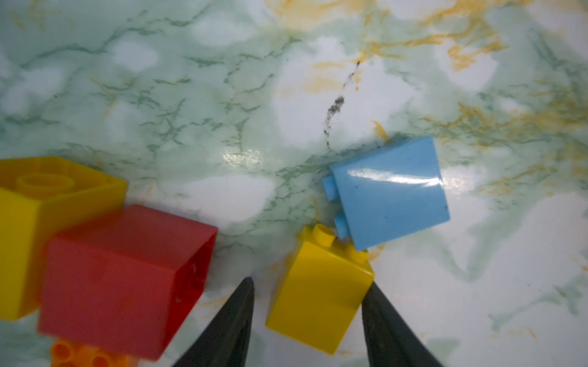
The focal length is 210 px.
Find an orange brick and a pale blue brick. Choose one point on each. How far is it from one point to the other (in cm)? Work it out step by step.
Orange brick: at (80, 355), depth ≈ 8.8 cm
Pale blue brick: at (388, 193), depth ≈ 7.7 cm
Difference in the image plane ≈ 14.3 cm
Depth difference = 8.8 − 7.7 = 1.1 cm
Distance = √(difference in the image plane² + depth difference²) = √(14.3² + 1.1²) = 14.3 cm
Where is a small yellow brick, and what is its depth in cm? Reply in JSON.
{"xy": [317, 295], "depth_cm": 8.0}
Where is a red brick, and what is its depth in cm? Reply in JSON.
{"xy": [124, 276], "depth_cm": 6.6}
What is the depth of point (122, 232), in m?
0.073
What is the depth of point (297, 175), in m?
0.092
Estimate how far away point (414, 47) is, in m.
0.086
